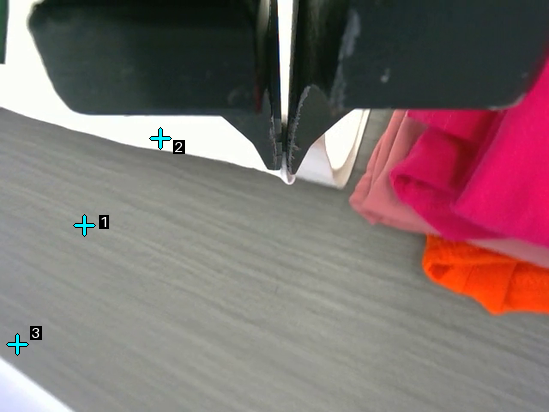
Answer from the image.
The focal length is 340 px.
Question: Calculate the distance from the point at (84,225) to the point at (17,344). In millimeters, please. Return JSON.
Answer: {"value_mm": 186}

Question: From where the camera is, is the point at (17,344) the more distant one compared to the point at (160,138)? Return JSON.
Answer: {"value": true}

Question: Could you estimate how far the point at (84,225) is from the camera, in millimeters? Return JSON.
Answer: {"value_mm": 321}

